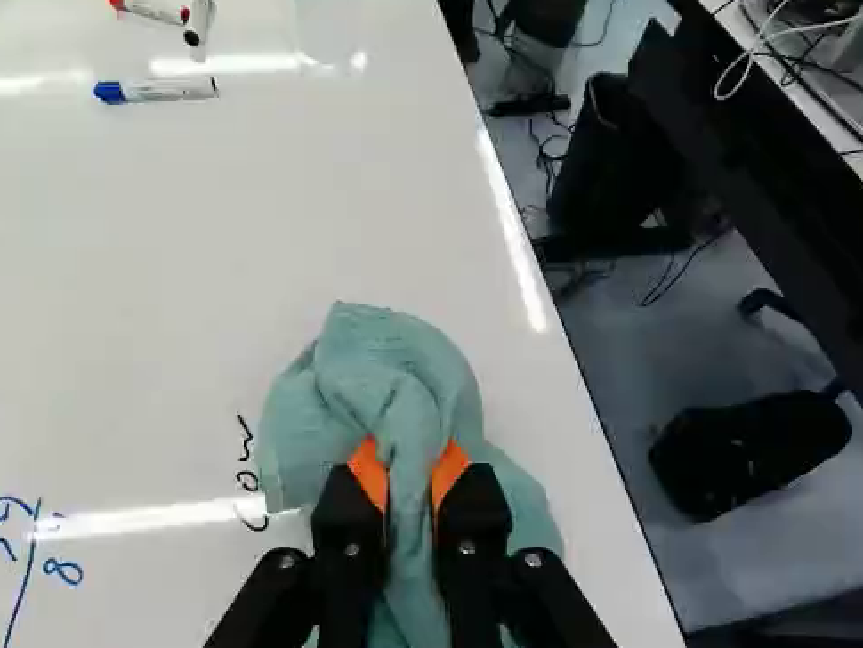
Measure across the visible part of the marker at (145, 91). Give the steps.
Actual size ≈ 12.3 cm
Opposite edges: (93, 94), (216, 87)
Apparent size = sqrt((216 - 93)^2 + (94 - 87)^2) = 123 px
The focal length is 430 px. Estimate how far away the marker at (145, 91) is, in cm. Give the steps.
Distance = focal length * actual size / apparent size = 430 * 12.3 / 123 = 43.0 cm
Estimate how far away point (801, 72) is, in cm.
48.9
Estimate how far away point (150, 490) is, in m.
0.269
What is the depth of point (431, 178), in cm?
40.3
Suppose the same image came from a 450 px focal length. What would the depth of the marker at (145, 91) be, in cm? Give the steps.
Distance = focal length * actual size / apparent size = 450 * 12.3 / 123 = 45.0 cm
